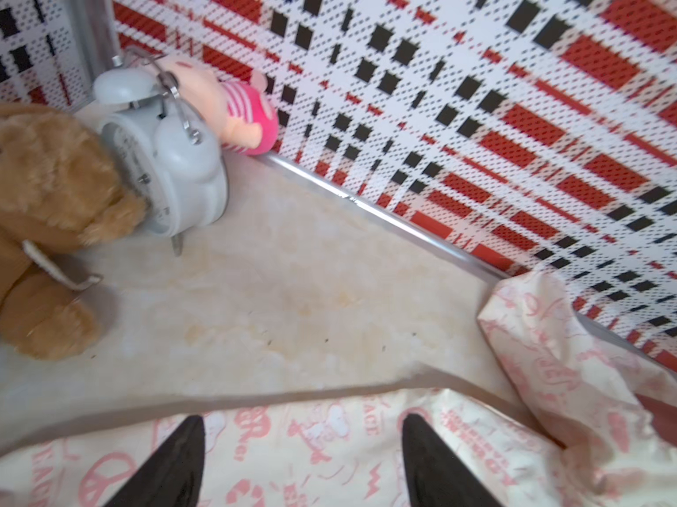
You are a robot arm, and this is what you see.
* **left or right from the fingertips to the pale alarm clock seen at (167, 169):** Left.
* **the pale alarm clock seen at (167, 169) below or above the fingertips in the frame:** Above.
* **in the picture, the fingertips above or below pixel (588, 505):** Above.
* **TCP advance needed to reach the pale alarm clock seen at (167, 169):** 6.4 inches.
